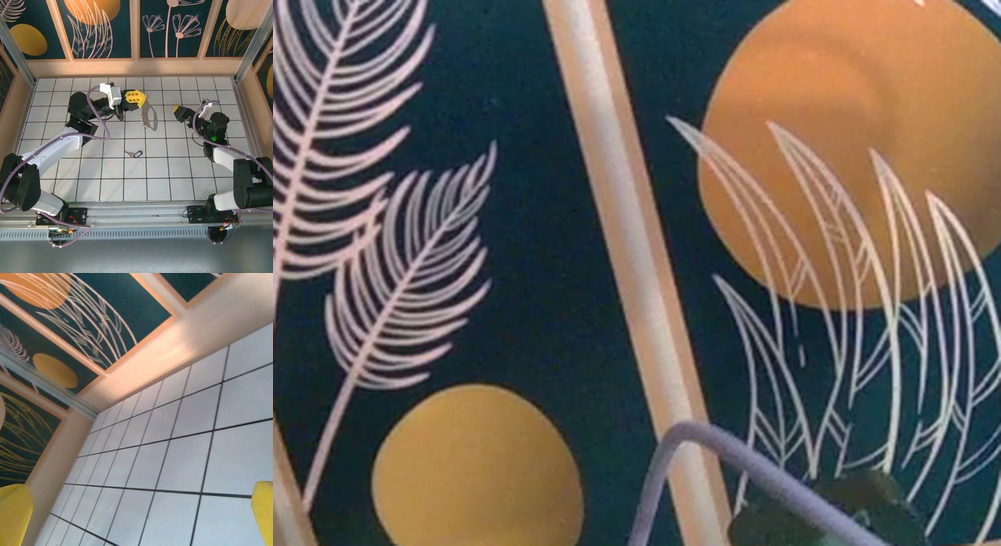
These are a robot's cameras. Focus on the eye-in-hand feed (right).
does pixel (972,160) sit further than 0.4 metres away from the lens
Yes or no?
yes
Which is at less depth: pixel (571,148) or pixel (771,531)?
pixel (771,531)
please estimate depth for pixel (552,413)
(Unit: m) Just the number.
0.711
What's the depth of pixel (923,40) in this frame, in m? Just the number.
0.643
distance camera pixel (283,209)
(Unit: m) Just the number.
0.706
What's the distance to pixel (469,413) from the camera position, in m? Just the number.
0.717
